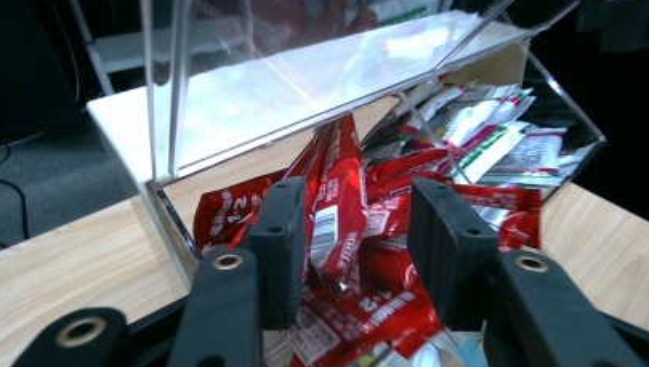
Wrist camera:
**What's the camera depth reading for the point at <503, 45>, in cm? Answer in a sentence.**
In camera coordinates, the point at <503, 45> has a depth of 21.0 cm.

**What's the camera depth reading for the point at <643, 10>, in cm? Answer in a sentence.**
In camera coordinates, the point at <643, 10> has a depth of 14.5 cm.

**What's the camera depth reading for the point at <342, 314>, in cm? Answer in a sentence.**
In camera coordinates, the point at <342, 314> has a depth of 11.8 cm.

